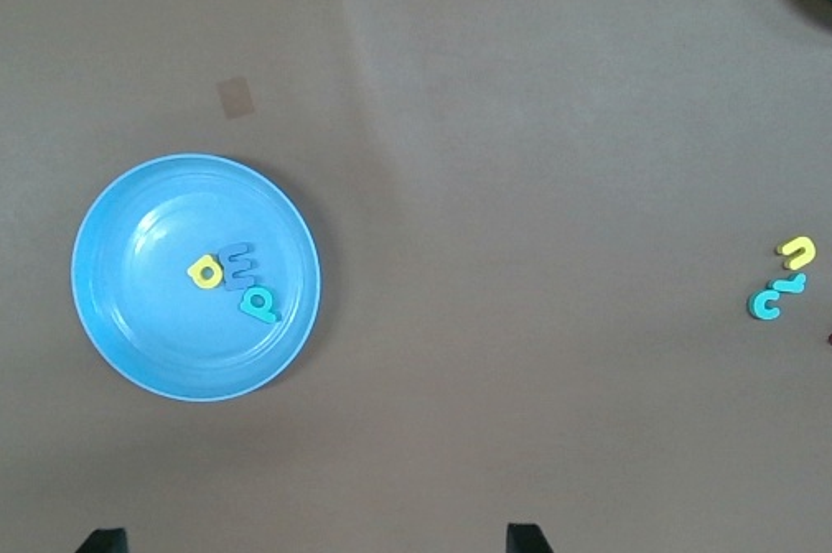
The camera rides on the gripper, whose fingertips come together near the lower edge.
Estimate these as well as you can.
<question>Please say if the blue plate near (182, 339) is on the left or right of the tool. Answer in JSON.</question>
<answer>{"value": "left"}</answer>
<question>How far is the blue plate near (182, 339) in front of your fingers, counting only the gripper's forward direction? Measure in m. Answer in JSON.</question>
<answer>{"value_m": 0.369}</answer>
